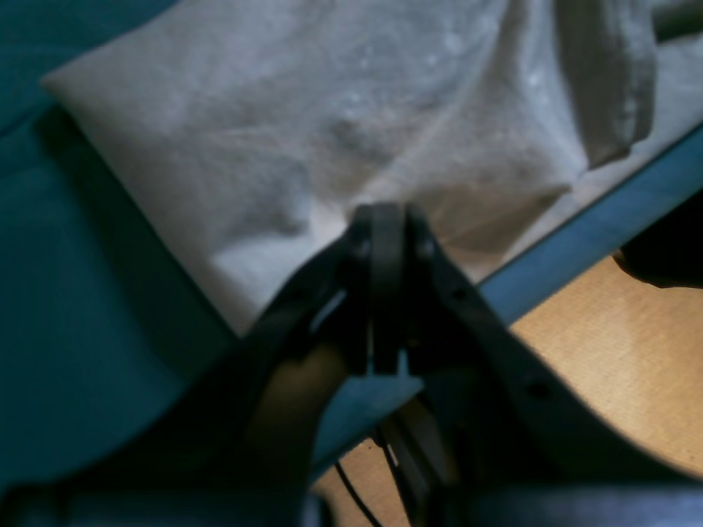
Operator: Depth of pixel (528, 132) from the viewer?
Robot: 0.143 metres.
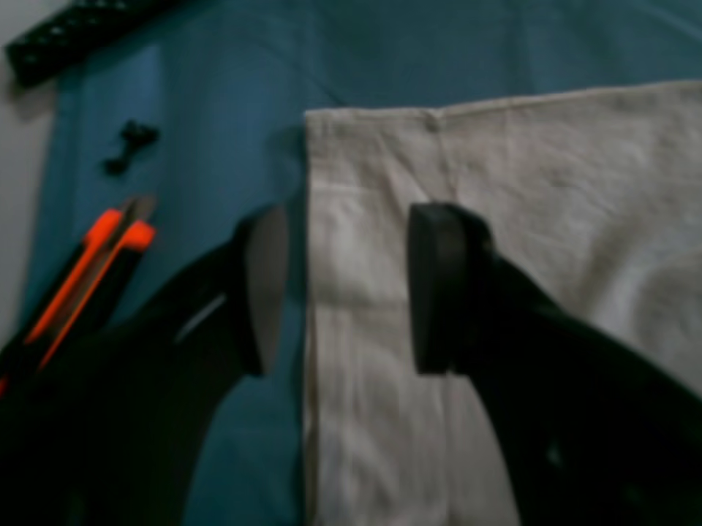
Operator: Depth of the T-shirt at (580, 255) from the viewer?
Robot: 0.202 metres.
